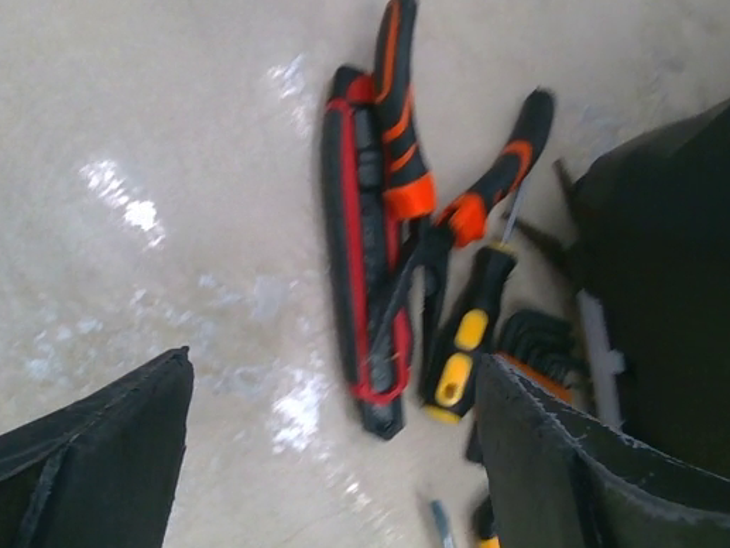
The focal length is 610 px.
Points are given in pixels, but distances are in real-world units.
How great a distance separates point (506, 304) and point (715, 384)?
11.4 cm

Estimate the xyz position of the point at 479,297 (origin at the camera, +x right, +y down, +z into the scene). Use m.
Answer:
(0.052, 0.010, 0.275)

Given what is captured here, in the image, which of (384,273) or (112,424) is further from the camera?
(384,273)

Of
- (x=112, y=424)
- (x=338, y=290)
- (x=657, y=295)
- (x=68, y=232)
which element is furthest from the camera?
(x=338, y=290)

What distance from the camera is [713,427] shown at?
204mm

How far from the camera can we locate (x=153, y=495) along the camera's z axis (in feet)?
0.39

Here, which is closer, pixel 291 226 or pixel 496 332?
pixel 291 226

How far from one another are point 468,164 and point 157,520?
22.2 cm

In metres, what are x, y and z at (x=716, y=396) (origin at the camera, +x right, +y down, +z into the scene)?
(0.114, 0.040, 0.196)

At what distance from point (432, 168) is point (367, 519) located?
163mm

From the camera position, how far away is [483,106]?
29.9cm

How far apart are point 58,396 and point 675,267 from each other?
224 millimetres

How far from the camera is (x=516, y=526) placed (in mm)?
110

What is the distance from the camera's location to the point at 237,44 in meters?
0.26

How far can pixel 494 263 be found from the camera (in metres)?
0.28

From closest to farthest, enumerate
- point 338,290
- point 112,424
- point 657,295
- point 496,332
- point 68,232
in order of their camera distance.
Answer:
point 112,424, point 657,295, point 68,232, point 338,290, point 496,332

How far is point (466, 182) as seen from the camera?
0.29 m

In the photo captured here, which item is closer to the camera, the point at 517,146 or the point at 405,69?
the point at 405,69

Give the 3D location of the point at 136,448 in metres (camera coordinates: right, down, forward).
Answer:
(-0.041, 0.031, 0.109)

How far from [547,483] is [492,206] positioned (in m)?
0.20

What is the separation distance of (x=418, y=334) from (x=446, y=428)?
48 millimetres

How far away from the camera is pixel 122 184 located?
24.3 cm

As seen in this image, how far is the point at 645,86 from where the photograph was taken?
33.4 centimetres
